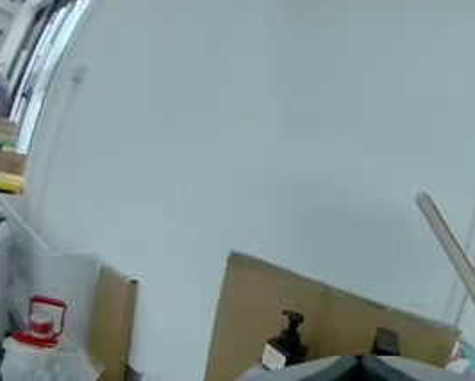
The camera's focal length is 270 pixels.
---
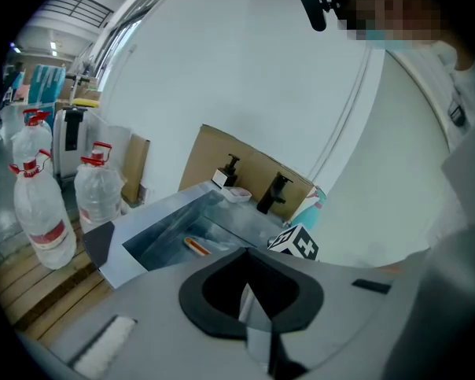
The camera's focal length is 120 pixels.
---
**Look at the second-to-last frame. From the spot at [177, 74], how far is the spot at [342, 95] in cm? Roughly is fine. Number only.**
62

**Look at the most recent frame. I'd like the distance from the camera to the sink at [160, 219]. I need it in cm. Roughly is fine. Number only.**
21

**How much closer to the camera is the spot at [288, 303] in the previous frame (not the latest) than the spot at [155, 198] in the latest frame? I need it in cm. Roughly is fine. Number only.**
12

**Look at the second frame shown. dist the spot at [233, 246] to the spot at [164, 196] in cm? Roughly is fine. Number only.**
57

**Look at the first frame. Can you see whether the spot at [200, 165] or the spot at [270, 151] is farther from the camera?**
spot at [200, 165]

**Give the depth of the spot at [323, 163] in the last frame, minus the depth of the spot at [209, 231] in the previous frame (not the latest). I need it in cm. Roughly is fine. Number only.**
-34

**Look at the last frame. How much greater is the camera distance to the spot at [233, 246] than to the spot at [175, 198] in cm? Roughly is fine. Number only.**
12

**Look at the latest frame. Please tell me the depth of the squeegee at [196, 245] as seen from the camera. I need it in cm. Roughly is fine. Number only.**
32

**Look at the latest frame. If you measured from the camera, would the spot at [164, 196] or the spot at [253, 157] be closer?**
spot at [253, 157]

